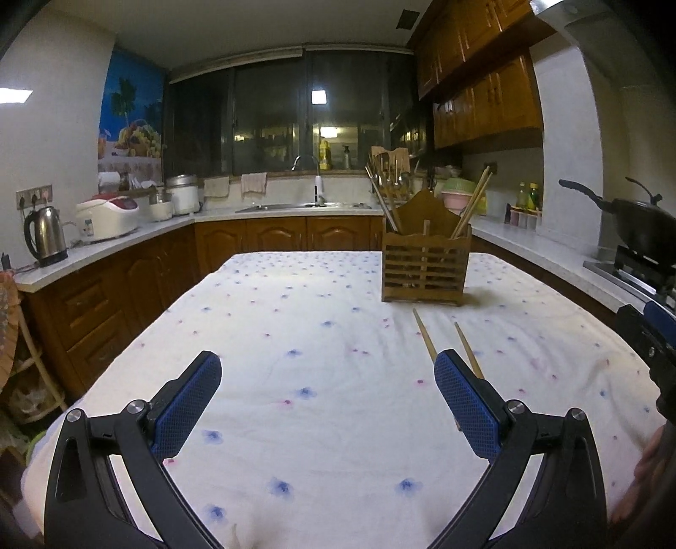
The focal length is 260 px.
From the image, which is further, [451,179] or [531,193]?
[451,179]

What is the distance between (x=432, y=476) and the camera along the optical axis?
5.38 inches

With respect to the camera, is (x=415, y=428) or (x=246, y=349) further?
(x=246, y=349)

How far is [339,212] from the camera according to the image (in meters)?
1.387

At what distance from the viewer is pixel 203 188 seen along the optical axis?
6.106 ft

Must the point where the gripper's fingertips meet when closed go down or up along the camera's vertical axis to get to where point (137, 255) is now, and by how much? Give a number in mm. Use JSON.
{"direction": "up", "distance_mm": 134}

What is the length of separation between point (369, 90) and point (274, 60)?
0.878m

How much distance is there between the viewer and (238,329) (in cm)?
34.4

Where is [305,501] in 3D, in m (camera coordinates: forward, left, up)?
(0.126, 0.014, -0.149)

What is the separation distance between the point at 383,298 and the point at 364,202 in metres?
1.545

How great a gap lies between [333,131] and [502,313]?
1.962 metres

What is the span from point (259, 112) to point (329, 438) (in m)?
2.322

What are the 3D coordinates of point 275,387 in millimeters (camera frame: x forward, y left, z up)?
(239, 49, -109)

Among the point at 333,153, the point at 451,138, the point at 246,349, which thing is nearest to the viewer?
the point at 246,349

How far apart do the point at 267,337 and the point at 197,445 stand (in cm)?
17.8

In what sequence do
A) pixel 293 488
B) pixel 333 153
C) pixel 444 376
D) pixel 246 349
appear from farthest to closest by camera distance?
1. pixel 333 153
2. pixel 246 349
3. pixel 293 488
4. pixel 444 376

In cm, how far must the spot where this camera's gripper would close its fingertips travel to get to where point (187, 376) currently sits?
7.0

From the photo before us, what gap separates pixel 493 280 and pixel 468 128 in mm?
1261

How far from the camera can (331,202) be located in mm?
1859

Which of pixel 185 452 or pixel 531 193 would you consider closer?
pixel 185 452

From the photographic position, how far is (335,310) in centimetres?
39.8

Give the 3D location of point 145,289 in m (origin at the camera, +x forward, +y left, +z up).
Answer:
(0.999, 0.832, -0.057)

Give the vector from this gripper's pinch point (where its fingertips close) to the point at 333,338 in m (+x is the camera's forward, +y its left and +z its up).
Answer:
(0.194, -0.010, -0.042)

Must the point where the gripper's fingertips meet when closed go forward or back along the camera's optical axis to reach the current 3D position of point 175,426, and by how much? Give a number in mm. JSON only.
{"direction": "back", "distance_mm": 66}

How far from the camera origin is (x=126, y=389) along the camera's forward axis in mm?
202

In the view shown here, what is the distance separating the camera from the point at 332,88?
174.9cm

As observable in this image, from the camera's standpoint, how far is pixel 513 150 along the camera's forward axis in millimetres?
1146
